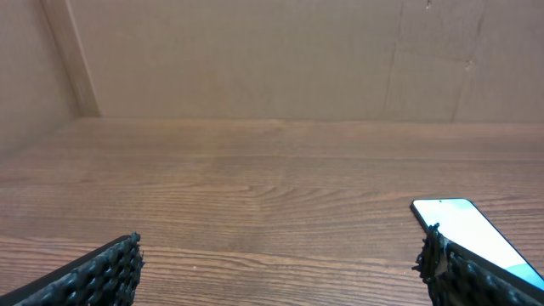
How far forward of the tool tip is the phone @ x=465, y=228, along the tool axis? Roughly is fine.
About 17 cm, forward only.
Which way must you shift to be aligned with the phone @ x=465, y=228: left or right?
For the phone @ x=465, y=228, it's right.
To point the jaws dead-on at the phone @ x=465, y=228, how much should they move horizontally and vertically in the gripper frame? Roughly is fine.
Move the gripper 22 cm to the right and 14 cm down.
